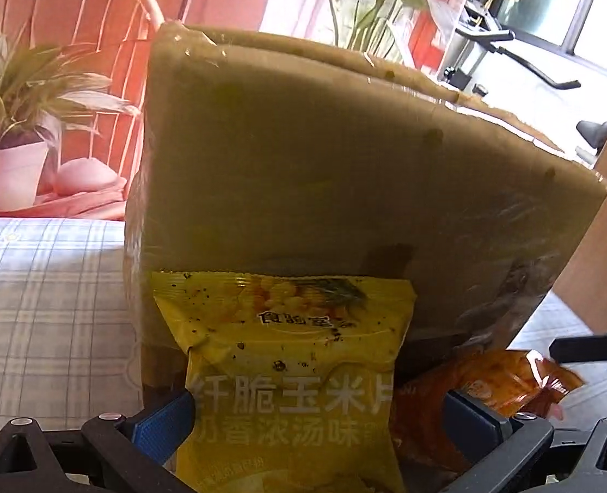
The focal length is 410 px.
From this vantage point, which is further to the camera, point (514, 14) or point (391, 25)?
point (514, 14)

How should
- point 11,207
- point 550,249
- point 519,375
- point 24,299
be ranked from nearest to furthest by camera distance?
point 519,375
point 550,249
point 24,299
point 11,207

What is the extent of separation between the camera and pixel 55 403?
0.21 metres

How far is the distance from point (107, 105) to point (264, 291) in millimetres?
390

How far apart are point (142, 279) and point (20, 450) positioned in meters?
0.11

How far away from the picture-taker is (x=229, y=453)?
14.0 centimetres

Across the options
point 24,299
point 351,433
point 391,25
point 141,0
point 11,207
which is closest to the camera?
point 351,433

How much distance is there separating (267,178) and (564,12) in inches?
72.90

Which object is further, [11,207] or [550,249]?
[11,207]

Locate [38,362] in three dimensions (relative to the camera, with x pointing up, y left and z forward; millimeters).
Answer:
(-76, 188, 235)

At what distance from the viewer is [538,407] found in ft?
0.61

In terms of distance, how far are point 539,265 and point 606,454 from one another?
0.669ft

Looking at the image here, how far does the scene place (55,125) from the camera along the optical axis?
40.2cm

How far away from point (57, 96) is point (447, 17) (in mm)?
641

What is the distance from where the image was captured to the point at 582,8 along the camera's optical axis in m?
1.15

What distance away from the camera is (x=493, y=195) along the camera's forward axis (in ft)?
0.63

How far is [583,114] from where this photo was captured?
1.06m

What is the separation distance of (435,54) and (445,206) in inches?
24.62

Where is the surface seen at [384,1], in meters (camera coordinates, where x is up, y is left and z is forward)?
(0.387, -0.120, 0.544)

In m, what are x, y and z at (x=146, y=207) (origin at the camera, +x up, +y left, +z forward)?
(0.016, 0.062, 0.152)

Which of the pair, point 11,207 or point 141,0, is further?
point 11,207

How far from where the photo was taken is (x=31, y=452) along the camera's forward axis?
0.213 feet

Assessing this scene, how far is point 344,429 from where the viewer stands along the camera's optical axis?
0.15 meters
